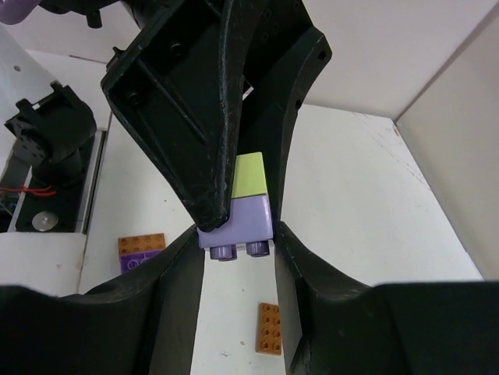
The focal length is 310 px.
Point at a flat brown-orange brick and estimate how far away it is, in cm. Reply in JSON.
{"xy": [269, 327], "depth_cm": 41.4}
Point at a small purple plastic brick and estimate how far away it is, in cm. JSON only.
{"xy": [238, 221], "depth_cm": 13.1}
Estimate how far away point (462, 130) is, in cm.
67.5
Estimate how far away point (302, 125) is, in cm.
71.4
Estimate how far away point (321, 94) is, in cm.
77.3
